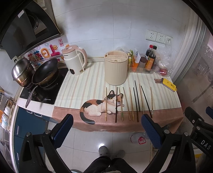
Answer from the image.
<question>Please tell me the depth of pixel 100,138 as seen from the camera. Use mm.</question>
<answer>From where the picture was taken, pixel 100,138 is about 1046 mm away.</answer>
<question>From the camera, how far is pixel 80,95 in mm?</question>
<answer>Relative to the camera, pixel 80,95 sits at a depth of 556 mm.</answer>
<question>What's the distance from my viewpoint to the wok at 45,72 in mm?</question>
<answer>In this image, the depth of the wok at 45,72 is roughly 628 mm.</answer>
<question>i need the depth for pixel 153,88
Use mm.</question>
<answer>The estimated depth of pixel 153,88 from the camera is 562 mm.</answer>
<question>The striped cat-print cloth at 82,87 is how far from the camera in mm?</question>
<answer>The range from the camera to the striped cat-print cloth at 82,87 is 591 mm.</answer>
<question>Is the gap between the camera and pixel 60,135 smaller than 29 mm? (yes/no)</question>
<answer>no</answer>
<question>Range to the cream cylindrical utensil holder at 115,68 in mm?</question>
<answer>The depth at the cream cylindrical utensil holder at 115,68 is 455 mm.</answer>
